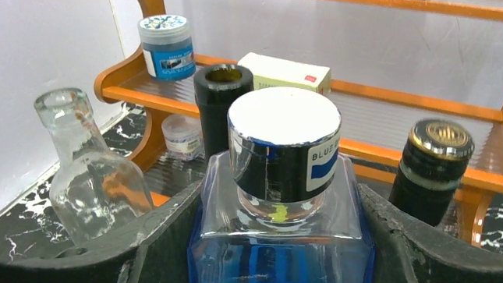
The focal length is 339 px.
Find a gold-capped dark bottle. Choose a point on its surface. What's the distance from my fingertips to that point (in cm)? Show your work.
Where the fingertips would meet: at (280, 191), depth ≈ 14.9 cm
Gold-capped dark bottle: at (434, 167), depth ≈ 15.0 cm
Ahead = object depth − fingertip depth = 15.0 − 14.9 = 0.1 cm
Right of the fingertips ≈ 6.8 cm
Down from the fingertips ≈ -1.0 cm
Distance = √(ahead² + right² + down²) = √(0.1² + 6.8² + (-1.0)²) = 6.9 cm
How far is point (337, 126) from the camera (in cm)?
9.9
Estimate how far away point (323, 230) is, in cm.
10.9
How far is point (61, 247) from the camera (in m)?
0.423
